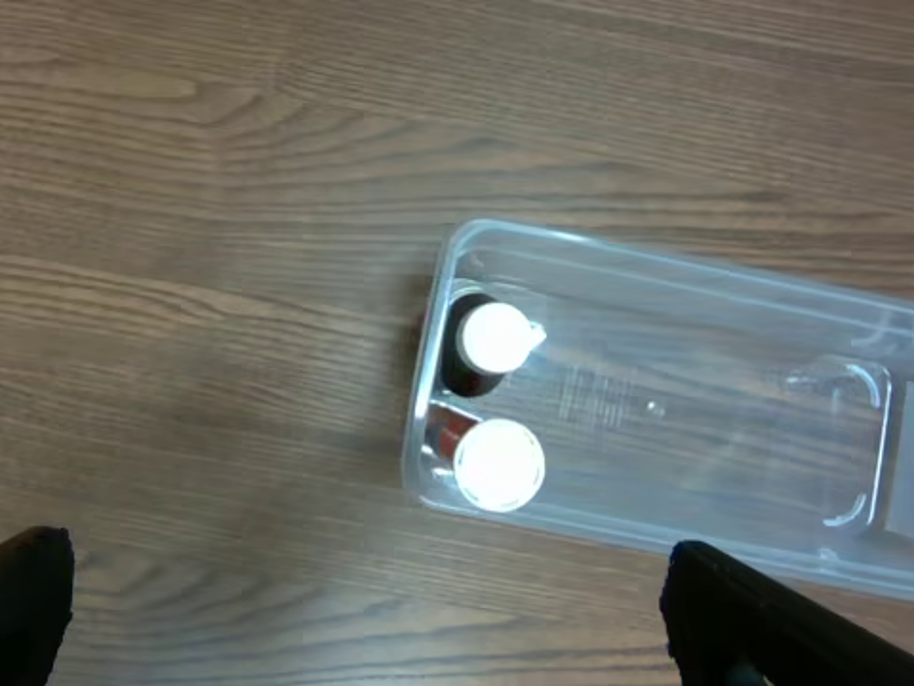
Input: Is the container at (737, 401) inside 18 centimetres of the manipulator's finger tips?
A) Yes B) No
Output: B)
